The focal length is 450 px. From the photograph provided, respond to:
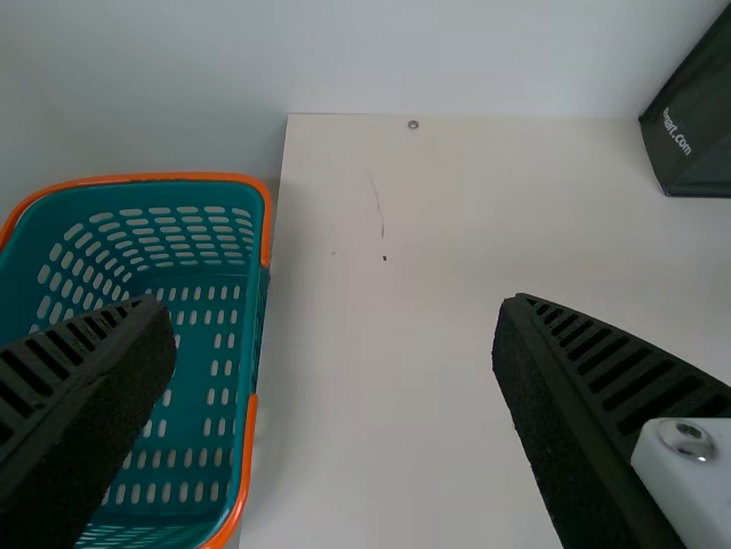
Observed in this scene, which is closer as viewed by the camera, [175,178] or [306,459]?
[306,459]

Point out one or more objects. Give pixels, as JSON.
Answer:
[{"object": "round silver screw", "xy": [687, 439]}]

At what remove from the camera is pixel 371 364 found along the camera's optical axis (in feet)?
1.49

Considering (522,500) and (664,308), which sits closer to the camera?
(522,500)

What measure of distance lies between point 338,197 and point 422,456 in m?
0.31

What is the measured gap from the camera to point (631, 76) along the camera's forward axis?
555mm

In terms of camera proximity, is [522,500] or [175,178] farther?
[175,178]

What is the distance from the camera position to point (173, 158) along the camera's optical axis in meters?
0.69

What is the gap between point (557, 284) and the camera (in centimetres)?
49.6

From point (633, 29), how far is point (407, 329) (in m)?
0.43

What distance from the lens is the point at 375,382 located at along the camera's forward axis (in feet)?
1.46

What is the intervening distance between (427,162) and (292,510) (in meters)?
0.42

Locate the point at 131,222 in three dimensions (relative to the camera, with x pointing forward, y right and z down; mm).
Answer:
(556, -293, -56)

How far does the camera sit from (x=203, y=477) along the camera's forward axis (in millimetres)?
509

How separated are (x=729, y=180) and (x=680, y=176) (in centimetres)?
5.4

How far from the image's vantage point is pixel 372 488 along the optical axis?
400 mm

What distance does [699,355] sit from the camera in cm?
45.9

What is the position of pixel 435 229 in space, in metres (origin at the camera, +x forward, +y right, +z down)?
(0.528, 0.083, -0.045)
